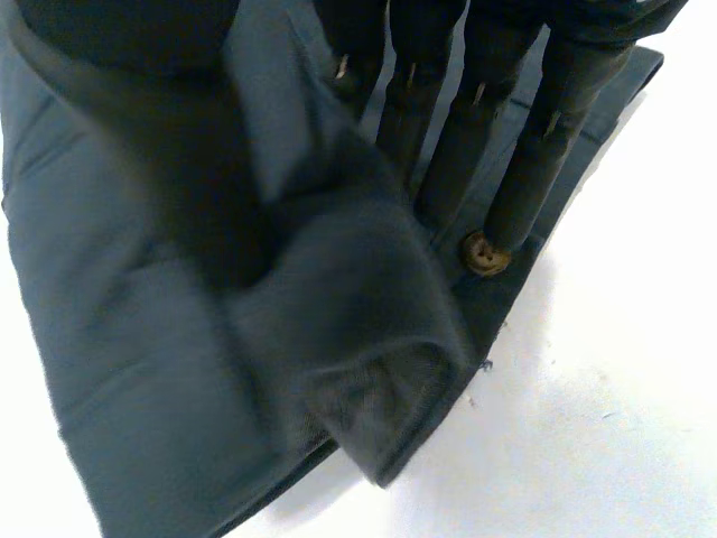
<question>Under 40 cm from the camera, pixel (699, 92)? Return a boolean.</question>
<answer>true</answer>
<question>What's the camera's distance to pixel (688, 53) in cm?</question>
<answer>26.0 cm</answer>
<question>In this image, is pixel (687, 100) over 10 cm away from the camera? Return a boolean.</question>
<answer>true</answer>
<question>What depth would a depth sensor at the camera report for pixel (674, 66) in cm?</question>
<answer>25.6 cm</answer>
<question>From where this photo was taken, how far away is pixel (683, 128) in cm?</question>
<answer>23.2 cm</answer>
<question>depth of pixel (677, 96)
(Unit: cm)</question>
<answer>24.3 cm</answer>
